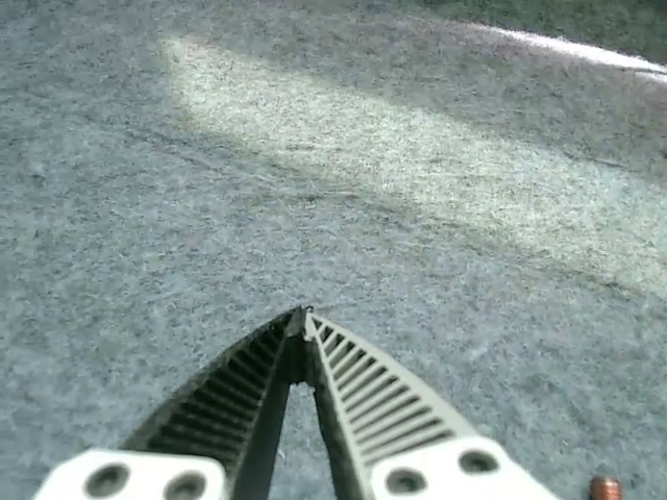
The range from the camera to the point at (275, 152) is 21 centimetres.
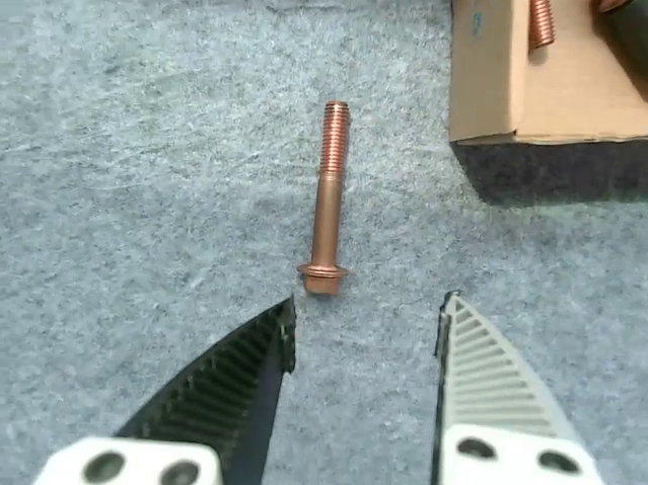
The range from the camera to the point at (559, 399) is 21 centimetres.
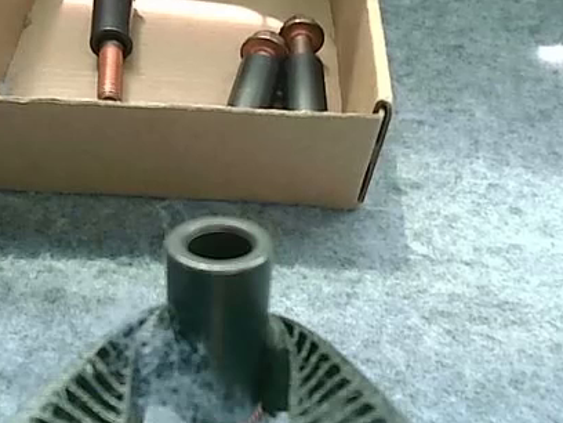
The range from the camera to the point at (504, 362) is 20 centimetres.
